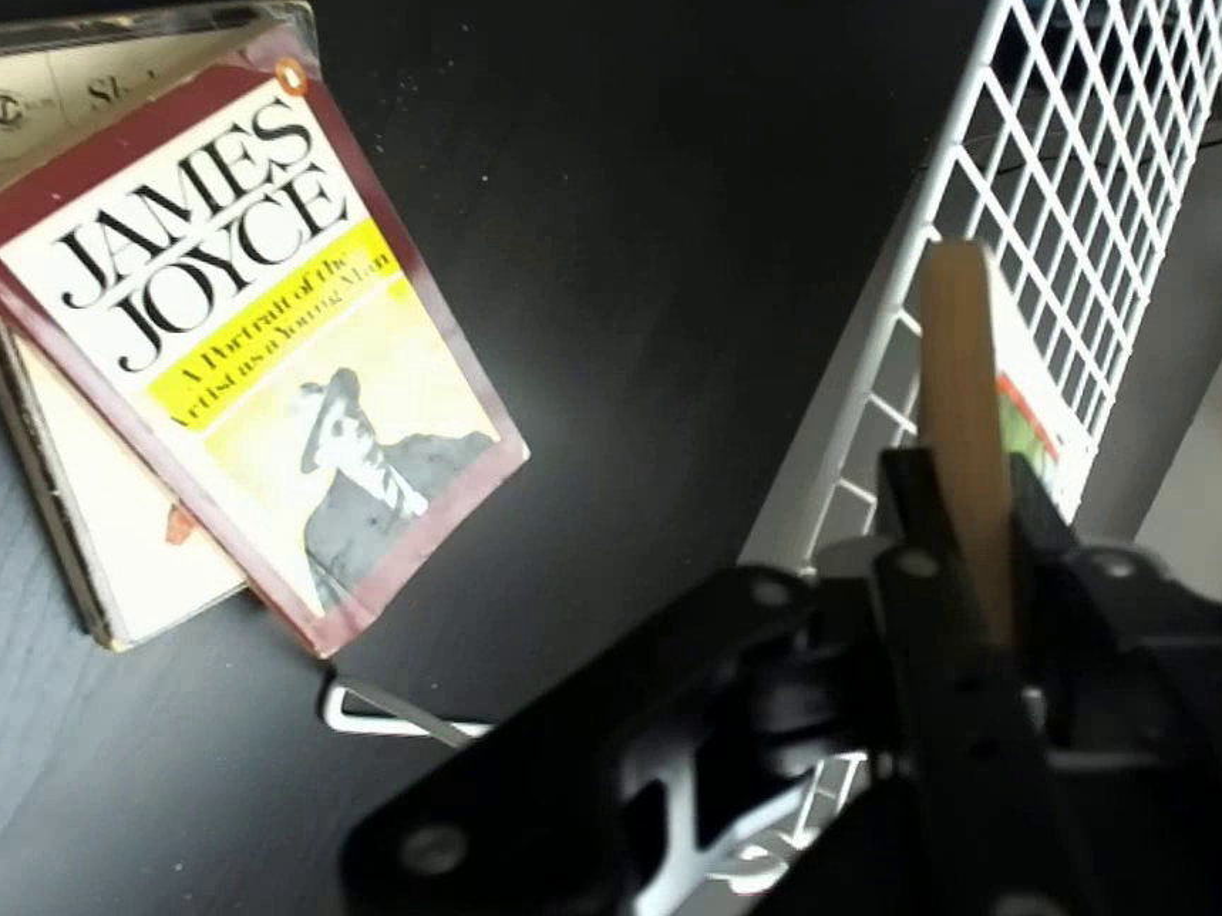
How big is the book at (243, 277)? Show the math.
True span ≈ 17.9 cm
Edges: (97, 121), (466, 514)
Span in pixels = sqrt((466 - 97)^2 + (514 - 121)^2) = 539 px
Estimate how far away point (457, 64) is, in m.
0.386
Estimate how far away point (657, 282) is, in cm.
51.0
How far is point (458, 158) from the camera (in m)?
0.396
